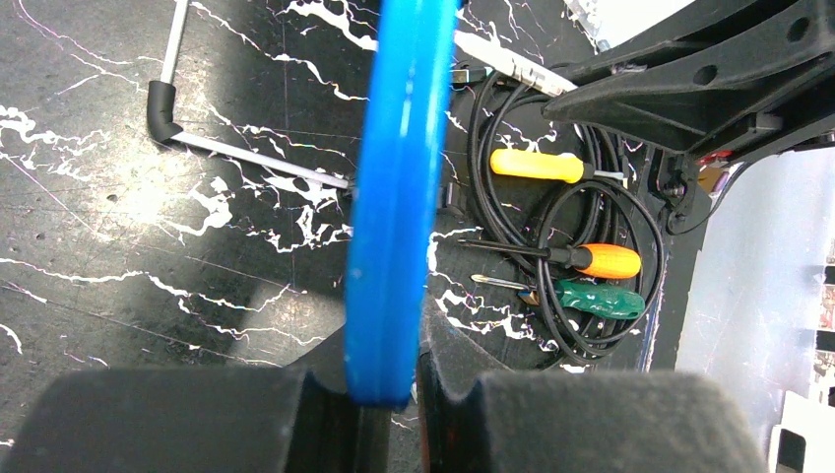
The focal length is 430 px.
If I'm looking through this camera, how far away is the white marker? 20.3 cm
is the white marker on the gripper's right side yes
